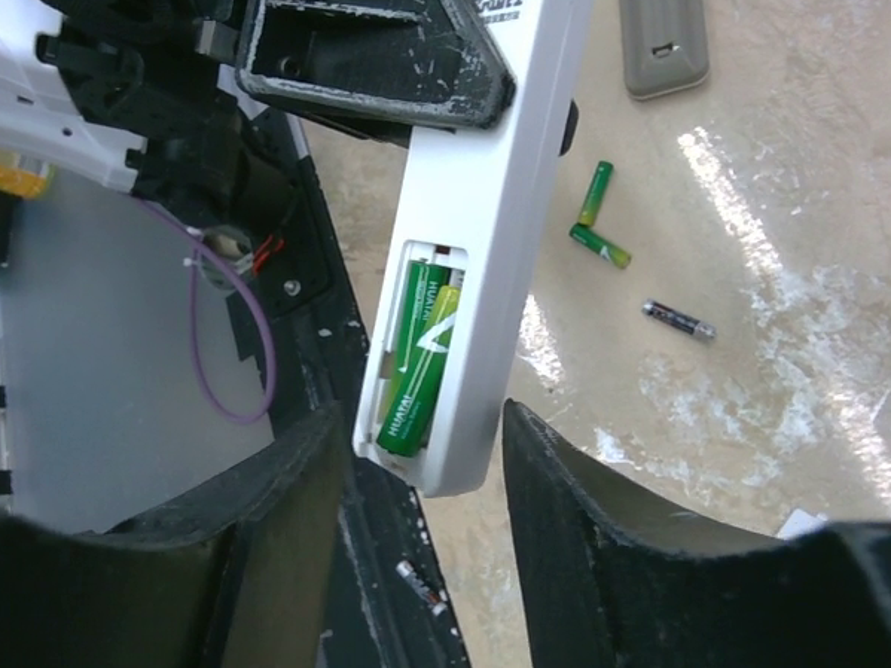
* **claw tip to the small dark battery distance (centimetres):** 24.8
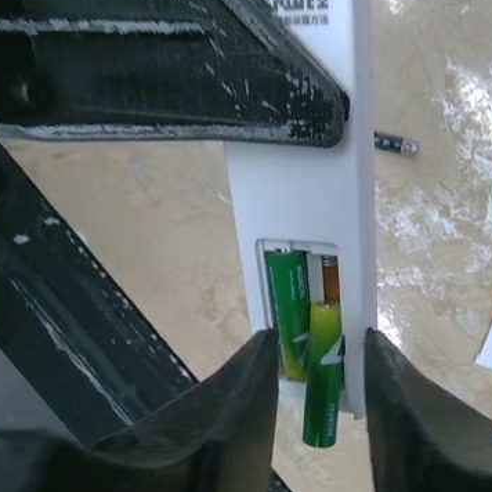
* **claw tip to the small green cylindrical battery @ (326, 329) distance (centimetres):** 0.4
